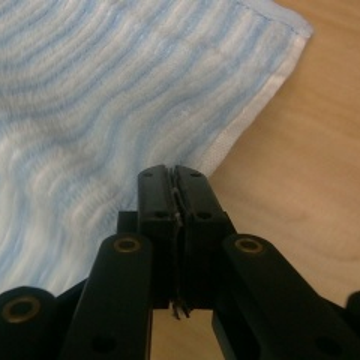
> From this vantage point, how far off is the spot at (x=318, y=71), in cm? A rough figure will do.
20cm
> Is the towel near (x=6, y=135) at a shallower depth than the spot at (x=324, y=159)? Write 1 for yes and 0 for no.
1
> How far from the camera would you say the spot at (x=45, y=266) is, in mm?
135mm
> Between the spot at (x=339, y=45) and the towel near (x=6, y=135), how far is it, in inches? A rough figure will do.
8in
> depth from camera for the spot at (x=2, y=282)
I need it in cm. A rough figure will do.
13cm
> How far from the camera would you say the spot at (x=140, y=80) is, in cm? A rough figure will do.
17cm
